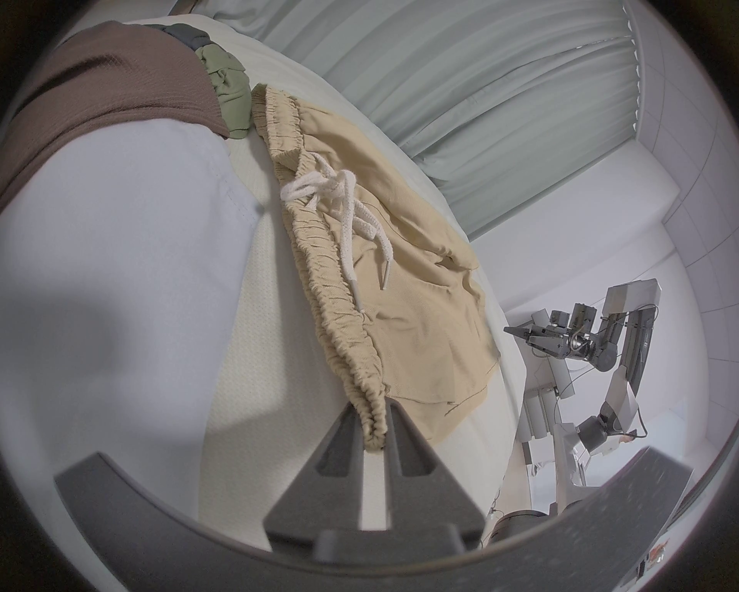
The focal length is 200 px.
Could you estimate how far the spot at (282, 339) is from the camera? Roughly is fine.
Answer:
Roughly 10 cm.
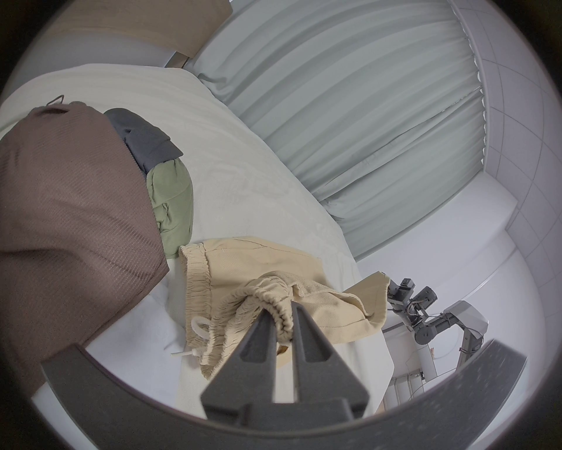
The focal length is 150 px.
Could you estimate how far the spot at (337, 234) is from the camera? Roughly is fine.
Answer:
Roughly 127 cm.
